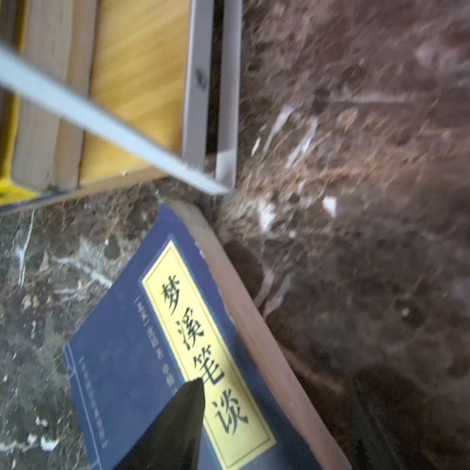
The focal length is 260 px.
### Of the gripper's right or left sides in the wrist camera view, which one lacks the navy book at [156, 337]?
right

### Which half of the frame is the better place to drop a tool that must not touch the navy book, left or right?
right

